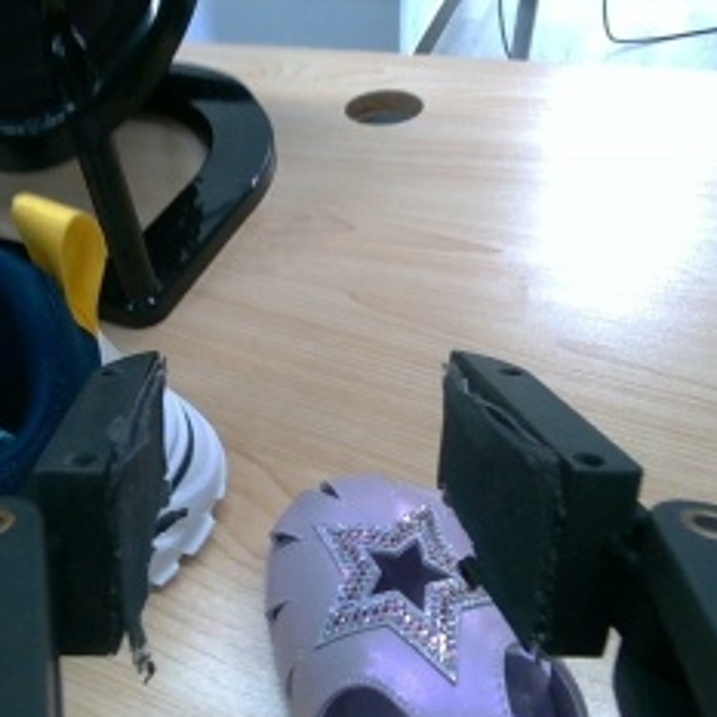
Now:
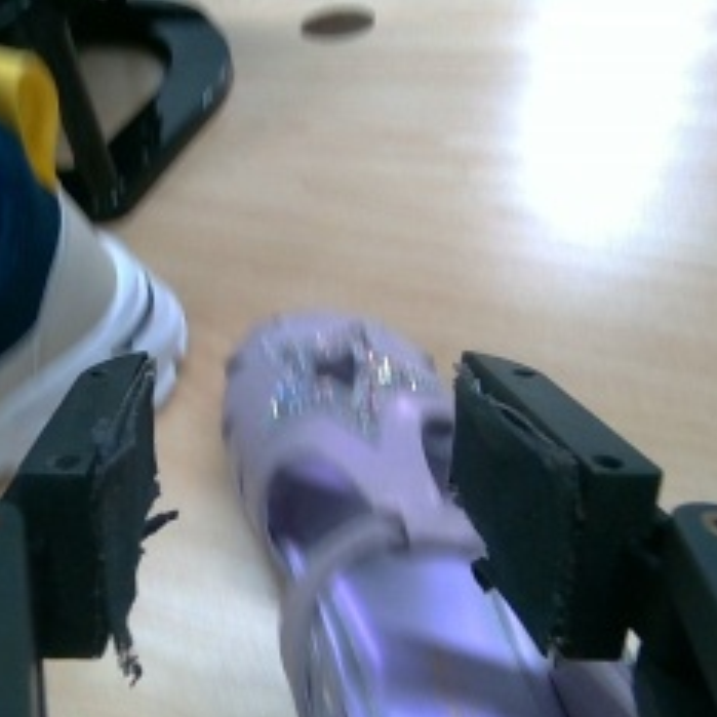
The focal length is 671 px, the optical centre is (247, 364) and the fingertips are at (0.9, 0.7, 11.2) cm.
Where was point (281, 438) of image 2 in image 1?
[339, 651]
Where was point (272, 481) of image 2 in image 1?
[328, 703]
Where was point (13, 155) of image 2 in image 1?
[53, 304]
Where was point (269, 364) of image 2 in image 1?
[323, 546]
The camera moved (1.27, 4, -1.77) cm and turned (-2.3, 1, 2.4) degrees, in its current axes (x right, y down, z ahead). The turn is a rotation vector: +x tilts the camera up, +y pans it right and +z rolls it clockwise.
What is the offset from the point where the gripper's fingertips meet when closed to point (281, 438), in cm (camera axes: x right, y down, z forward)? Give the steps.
Match in image 1: (339, 651)
Lens distortion: small
Without the rotation = (339, 651) rotated by (2.3, -1, -2.4) degrees = (337, 615)
Parallax in y = 615 - 438 = 177 px
Pixels from centre = 615 - 364 = 251 px
Depth = (focal length · move down - pixels from centre · move ahead) / parallax = (671 · 4 - 251 · (-1.77)) / 177 = (2684 - (-444.27)) / 177 = 3128.27 / 177 = 17.7 cm
Right of the camera = (x - centre x) · depth / focal length = (281 - 247) · 17.7 / 671 = 0.9 cm
Down from the camera = (y - centre y) · depth / focal length = (438 - 364) · 17.7 / 671 = 2.0 cm
From the fingertips = (right, down, depth) - fingertips = (0.9, 2.0, 17.7) - (0.9, 0.7, 11.2) = (0.0, 1.3, 6.5) cm
Between the fingers? no
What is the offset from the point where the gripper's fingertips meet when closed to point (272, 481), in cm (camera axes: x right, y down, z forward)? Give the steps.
Match in image 1: (328, 703)
Lens distortion: small
Without the rotation = (328, 703) rotated by (2.3, -1, -2.4) degrees = (328, 666)
Parallax in y = 666 - 481 = 185 px
Pixels from centre = 666 - 364 = 302 px
Depth = (focal length · move down - pixels from centre · move ahead) / parallax = (671 · 4 - 302 · (-1.77)) / 185 = (2684 - (-534.54)) / 185 = 3218.54 / 185 = 17.4 cm
Right of the camera = (x - centre x) · depth / focal length = (272 - 247) · 17.4 / 671 = 0.6 cm
Down from the camera = (y - centre y) · depth / focal length = (481 - 364) · 17.4 / 671 = 3.0 cm
From the fingertips = (right, down, depth) - fingertips = (0.6, 3.0, 17.4) - (0.9, 0.7, 11.2) = (-0.3, 2.3, 6.2) cm
Between the fingers? no
